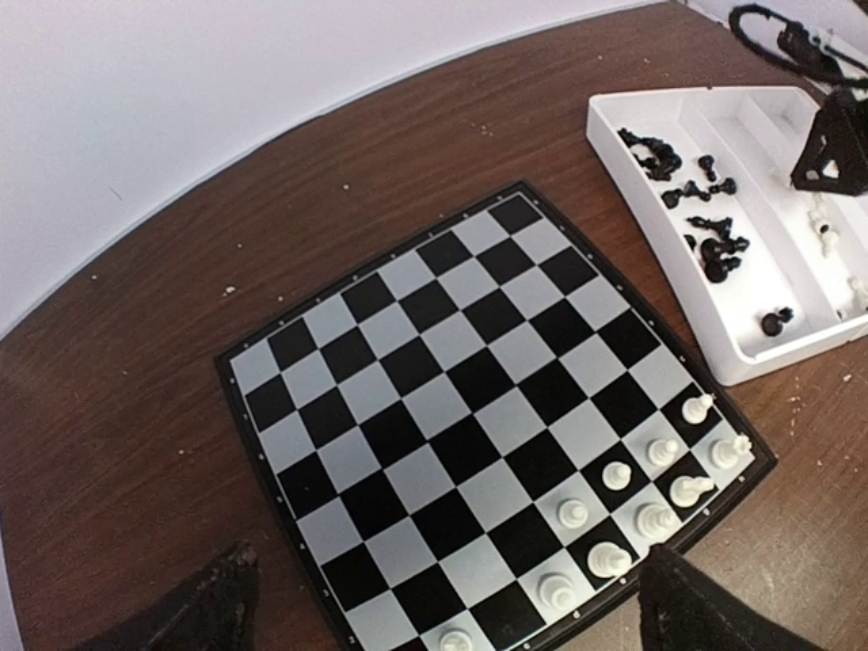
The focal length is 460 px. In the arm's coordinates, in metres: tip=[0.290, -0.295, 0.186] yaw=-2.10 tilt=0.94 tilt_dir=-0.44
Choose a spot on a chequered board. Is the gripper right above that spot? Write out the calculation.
Chequered board: at (459, 387)
Going straight down, the gripper lands at: (484, 572)
Gap right in the picture ≈ -0.014 m
Gap up in the picture ≈ 0.110 m
Picture right, in the arm's axes = (cos(yaw), sin(yaw)) = (cos(-2.10), sin(-2.10)) = (-0.505, -0.863)
Picture up, in the arm's axes = (-sin(yaw), cos(yaw)) = (0.863, -0.505)
Move = gap right · picture right + gap up · picture up = -0.014 · (-0.505, -0.863) + 0.110 · (0.863, -0.505) = (0.102, -0.043) m
Goal = tip + move = (0.290, -0.295) + (0.102, -0.043) = (0.392, -0.338) m
Length of the move = √(0.102² + (-0.043)²) = 0.111 m
Lined up (within 0.02 m)? 0.111 ≥ 0.02, so no
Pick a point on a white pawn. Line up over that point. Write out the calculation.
White pawn: at (727, 453)
Going straight down, the gripper lands at: (484, 572)
Gap right in the picture ≈ 0.147 m
Gap up in the picture ≈ 0.054 m
Picture right, in the arm's axes = (cos(yaw), sin(yaw)) = (cos(-2.10), sin(-2.10)) = (-0.505, -0.863)
Picture up, in the arm's axes = (-sin(yaw), cos(yaw)) = (0.863, -0.505)
Move = gap right · picture right + gap up · picture up = 0.147 · (-0.505, -0.863) + 0.054 · (0.863, -0.505) = (-0.028, -0.154) m
Goal = tip + move = (0.290, -0.295) + (-0.028, -0.154) = (0.262, -0.449) m
Length of the move = √((-0.028)² + (-0.154)²) = 0.157 m
Already lined up (within 0.02 m)? 0.157 ≥ 0.02, so no
